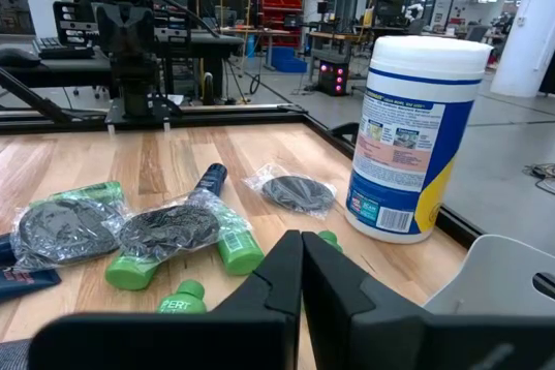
[request] Would sliding the round cap at (428,53) rightward in the image start closing the horizontal gap to the green bottle at (184,303)?
[reply] No.
[request] If the green bottle at (184,303) were moved to the other side of the round cap at (428,53), which way would it travel in the picture, right or left?
[reply] Right.
